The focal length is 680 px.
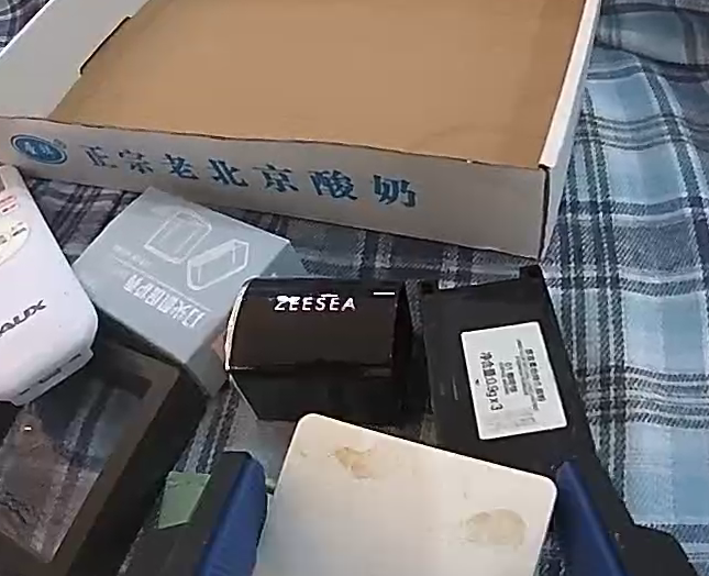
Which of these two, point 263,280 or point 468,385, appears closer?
point 468,385

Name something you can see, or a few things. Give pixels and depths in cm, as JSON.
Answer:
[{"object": "white remote", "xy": [11, 298], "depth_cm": 18.4}, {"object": "white label", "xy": [500, 369], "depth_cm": 15.2}, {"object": "white square plate", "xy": [401, 567], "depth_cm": 10.4}, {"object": "cardboard box", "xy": [319, 56], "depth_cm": 27.3}]

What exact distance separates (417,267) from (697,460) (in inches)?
3.85

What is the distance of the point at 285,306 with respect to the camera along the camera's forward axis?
0.163m

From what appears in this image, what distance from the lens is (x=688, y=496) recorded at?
0.144 metres

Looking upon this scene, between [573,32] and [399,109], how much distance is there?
0.084 metres

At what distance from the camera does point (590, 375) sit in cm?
16.8

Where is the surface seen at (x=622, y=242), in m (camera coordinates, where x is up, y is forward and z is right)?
(0.014, 0.193, 0.081)

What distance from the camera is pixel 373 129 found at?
24.1 cm

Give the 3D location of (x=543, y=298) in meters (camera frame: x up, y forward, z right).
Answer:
(-0.003, 0.166, 0.047)

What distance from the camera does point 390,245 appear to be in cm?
20.8

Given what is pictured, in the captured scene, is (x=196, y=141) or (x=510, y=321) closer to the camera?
(x=510, y=321)

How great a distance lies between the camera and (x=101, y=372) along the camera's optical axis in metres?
0.192

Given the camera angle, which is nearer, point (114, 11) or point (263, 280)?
point (263, 280)

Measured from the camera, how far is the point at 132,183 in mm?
237

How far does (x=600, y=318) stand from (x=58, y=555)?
0.510 feet

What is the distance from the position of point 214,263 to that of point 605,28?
188 millimetres

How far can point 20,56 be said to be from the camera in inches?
10.61
